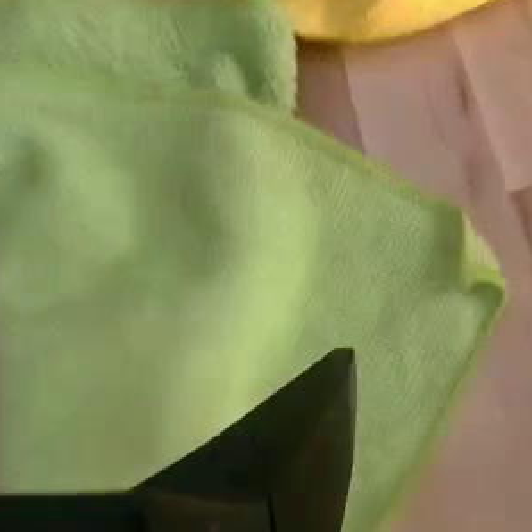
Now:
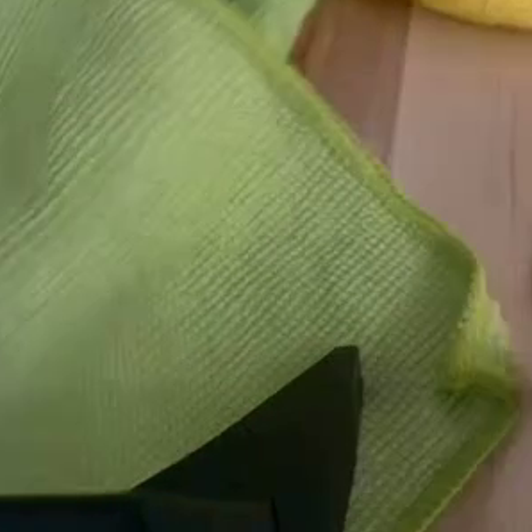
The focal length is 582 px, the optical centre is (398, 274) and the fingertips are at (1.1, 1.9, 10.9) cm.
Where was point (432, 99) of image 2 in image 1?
[374, 101]
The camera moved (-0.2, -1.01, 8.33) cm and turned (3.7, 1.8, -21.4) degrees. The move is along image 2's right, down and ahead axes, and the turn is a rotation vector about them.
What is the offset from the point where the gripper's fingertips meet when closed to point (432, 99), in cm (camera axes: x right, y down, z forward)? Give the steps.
Match in image 1: (374, 101)
Lens distortion: small
With the camera's turn undone = (374, 101) rotated by (-3.7, -1.8, 21.4) degrees = (414, 140)
Parallax in y = 140 − 99 = 41 px
Pixels from centre = 140 − 274 = -134 px
Depth = (focal length × move down − pixels from centre × move ahead) / parallax = (582 × (-1.01) − (-134) × 8.33) / 41 = (-587.82 − (-1116.22)) / 41 = 528.4 / 41 = 12.9 cm
Right of the camera = (x − centre x) × depth / focal length = (432 − 398) × 12.9 / 582 = 0.8 cm
Down from the camera = (y − centre y) × depth / focal length = (99 − 274) × 12.9 / 582 = -3.9 cm
From the fingertips = (right, down, depth) − fingertips = (0.8, -3.9, 12.9) − (1.1, 1.9, 10.9) = (-0.3, -5.8, 2.0) cm
Between the fingers? no
